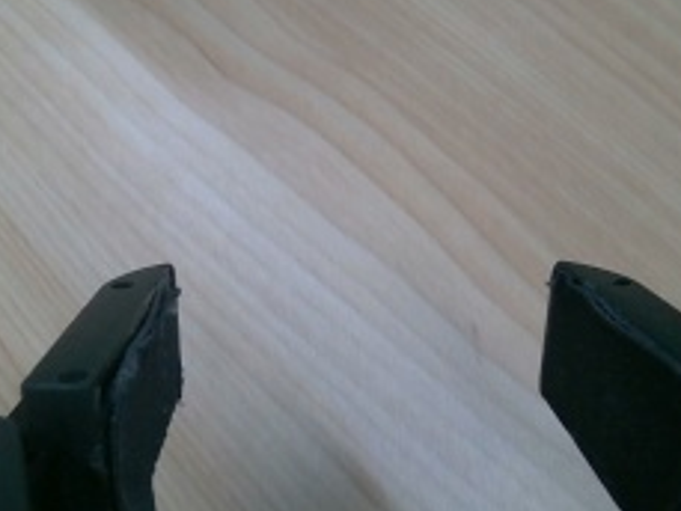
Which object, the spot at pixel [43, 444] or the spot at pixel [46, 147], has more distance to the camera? spot at pixel [46, 147]
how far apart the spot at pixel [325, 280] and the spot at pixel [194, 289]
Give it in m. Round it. 0.03
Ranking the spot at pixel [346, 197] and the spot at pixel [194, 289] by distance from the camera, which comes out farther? spot at pixel [346, 197]
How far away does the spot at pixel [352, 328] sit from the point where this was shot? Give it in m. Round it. 0.15
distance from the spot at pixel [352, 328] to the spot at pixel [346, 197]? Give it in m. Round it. 0.04
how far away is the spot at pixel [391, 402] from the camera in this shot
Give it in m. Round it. 0.15
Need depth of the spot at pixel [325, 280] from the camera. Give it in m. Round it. 0.16
